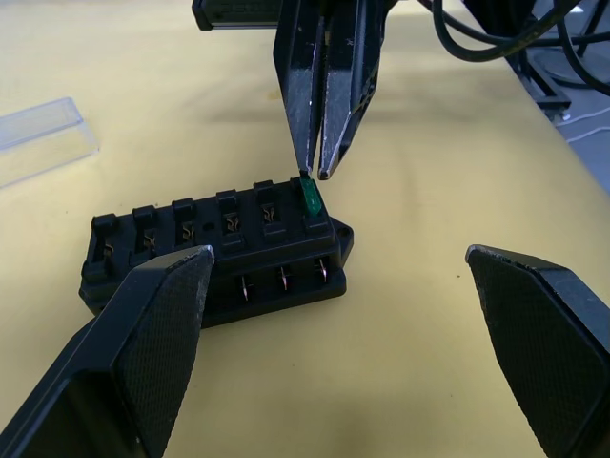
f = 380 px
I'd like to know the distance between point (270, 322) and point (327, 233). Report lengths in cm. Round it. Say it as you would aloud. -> Four centimetres.
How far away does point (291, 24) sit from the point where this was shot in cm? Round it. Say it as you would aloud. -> Twelve centimetres.
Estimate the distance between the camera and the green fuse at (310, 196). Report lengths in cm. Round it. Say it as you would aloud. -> Fourteen centimetres.
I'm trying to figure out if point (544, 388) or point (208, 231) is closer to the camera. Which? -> Point (544, 388).
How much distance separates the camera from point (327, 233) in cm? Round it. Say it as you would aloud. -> Thirteen centimetres.
